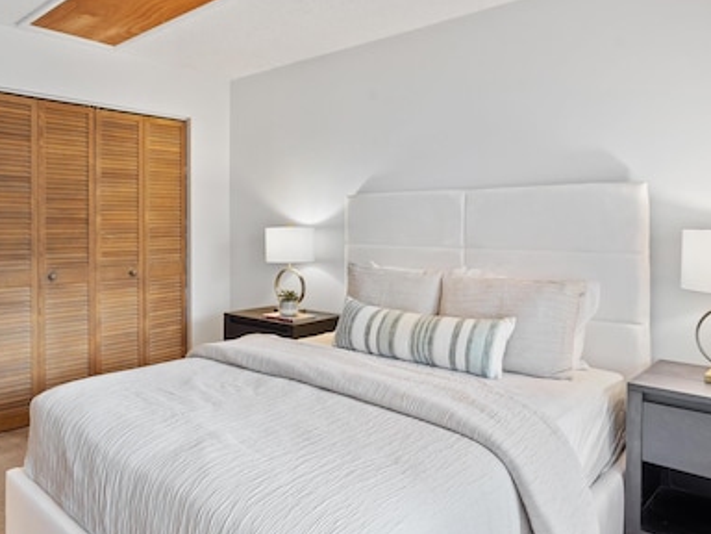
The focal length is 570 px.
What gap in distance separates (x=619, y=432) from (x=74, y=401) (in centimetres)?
210

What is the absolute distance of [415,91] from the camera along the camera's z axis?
3.40 metres

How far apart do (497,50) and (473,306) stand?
139cm

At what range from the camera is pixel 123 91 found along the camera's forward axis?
3.64 metres

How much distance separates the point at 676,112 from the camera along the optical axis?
2668 mm

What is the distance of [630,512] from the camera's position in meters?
2.32

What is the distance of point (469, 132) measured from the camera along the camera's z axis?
323 centimetres

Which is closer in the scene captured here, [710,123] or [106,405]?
[106,405]

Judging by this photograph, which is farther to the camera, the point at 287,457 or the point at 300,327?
the point at 300,327

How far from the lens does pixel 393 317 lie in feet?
8.90

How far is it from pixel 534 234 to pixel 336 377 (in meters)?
1.36

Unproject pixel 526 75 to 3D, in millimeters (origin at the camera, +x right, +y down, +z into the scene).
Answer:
(846, -976, 3030)

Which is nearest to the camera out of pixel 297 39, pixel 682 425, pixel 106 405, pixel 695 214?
pixel 106 405

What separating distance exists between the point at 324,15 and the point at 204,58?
3.63 ft

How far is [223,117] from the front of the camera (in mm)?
4363

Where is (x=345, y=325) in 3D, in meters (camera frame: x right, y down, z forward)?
(-0.06, 0.28, 2.86)

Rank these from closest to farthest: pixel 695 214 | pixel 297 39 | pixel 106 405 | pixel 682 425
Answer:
pixel 106 405, pixel 682 425, pixel 695 214, pixel 297 39

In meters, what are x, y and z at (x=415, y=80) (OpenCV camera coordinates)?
(0.33, -1.09, 3.40)

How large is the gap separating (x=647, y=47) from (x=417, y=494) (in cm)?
230

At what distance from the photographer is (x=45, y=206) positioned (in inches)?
130

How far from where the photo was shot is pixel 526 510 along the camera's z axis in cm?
163

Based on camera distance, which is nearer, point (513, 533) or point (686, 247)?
point (513, 533)

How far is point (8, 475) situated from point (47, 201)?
1.87m
